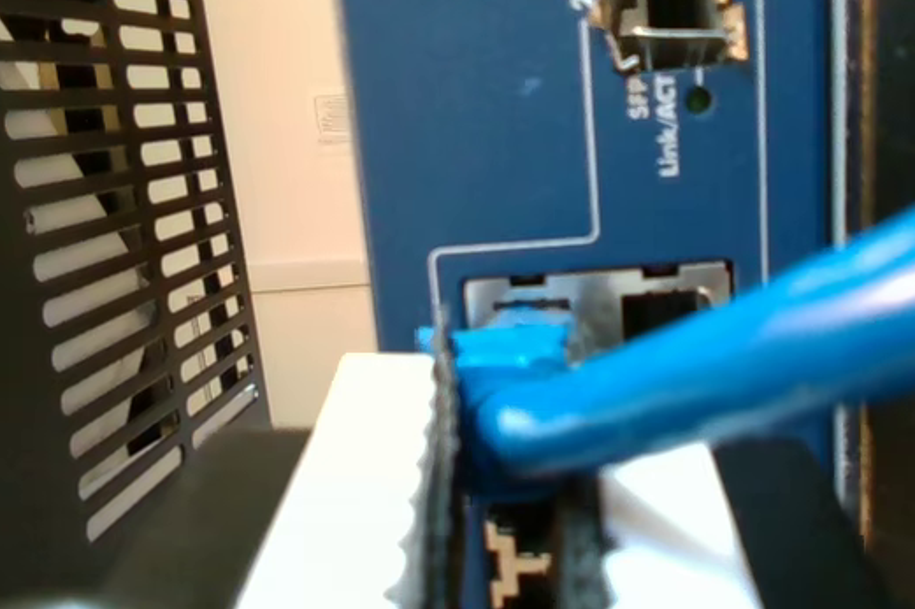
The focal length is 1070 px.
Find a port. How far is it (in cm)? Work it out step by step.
Location: (666, 21)
Opposite edges: (592, 23), (745, 23)
Size in the image = 745 - 592 = 153 px
Real size ≈ 1.4 cm
Depth = focal length × real size / size in the image = 1070 × 1.4 / 153 = 9.8 cm
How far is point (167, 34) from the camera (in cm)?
45.0
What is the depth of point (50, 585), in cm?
32.0
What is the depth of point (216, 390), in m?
0.463
